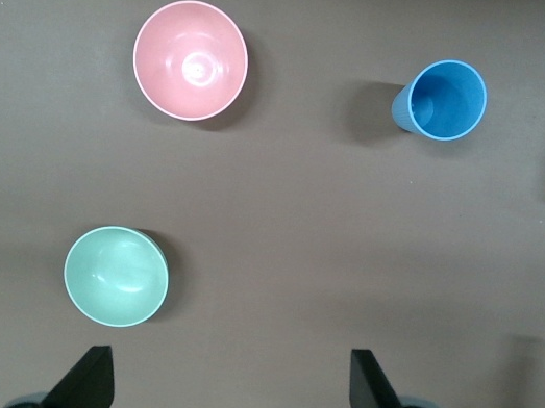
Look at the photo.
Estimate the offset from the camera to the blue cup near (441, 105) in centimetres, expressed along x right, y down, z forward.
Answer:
(22.6, -13.3, 50.5)
